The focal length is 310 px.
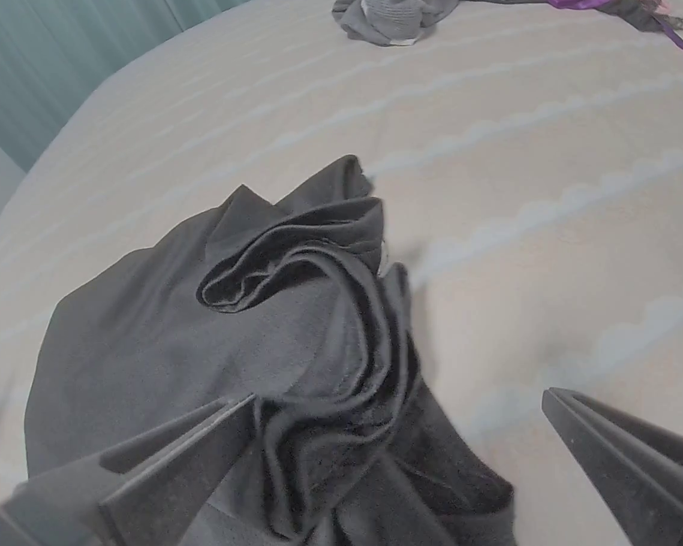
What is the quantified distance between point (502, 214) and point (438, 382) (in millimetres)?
91

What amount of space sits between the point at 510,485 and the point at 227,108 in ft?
1.29

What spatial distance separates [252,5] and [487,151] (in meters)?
1.05

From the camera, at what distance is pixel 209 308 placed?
15.7cm

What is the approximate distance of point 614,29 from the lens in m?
0.20

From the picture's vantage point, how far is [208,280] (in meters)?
0.15

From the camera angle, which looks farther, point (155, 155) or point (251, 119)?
point (155, 155)

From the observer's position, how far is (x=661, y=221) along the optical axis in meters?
0.11

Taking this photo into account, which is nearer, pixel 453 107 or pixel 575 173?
pixel 575 173

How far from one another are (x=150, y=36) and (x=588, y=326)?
74.77 inches

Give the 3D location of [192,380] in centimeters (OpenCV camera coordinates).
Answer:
(-7.0, 5.0, 13.9)

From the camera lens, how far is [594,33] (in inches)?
7.94

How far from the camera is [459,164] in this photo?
0.560 ft

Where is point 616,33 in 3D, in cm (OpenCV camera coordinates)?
(28.8, -25.8, 19.4)

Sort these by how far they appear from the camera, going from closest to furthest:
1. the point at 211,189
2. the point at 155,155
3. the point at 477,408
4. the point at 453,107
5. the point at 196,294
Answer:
the point at 477,408 → the point at 196,294 → the point at 453,107 → the point at 211,189 → the point at 155,155

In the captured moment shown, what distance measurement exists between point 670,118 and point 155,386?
0.37m

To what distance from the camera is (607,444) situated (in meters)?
0.05

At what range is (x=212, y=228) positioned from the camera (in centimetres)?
17.6

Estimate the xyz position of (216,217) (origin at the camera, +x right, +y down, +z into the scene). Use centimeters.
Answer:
(-7.4, -3.1, 17.8)

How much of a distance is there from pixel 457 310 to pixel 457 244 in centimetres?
3.5

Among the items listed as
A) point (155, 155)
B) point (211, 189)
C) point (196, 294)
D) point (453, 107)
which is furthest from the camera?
point (155, 155)

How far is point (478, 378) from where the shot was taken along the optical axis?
0.377 ft

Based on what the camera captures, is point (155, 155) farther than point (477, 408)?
Yes
